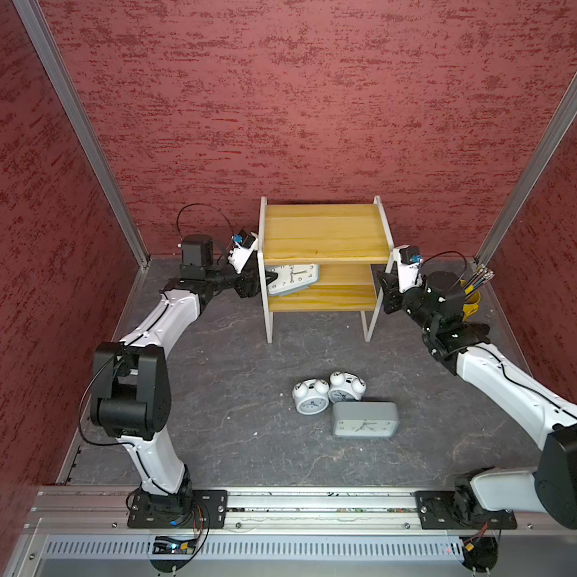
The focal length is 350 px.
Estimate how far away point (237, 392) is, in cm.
92.8
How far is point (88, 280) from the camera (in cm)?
95.4
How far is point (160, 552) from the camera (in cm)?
73.5
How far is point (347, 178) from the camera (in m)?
1.02
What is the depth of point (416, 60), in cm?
79.0
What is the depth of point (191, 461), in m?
0.82
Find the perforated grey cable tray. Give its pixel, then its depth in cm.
(445, 546), 72.0 cm
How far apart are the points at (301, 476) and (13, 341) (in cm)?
66.3
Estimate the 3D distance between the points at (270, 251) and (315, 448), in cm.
47.5
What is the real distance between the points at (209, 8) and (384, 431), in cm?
98.9
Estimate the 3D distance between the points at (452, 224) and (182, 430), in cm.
101.3
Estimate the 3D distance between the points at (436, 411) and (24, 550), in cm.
95.0
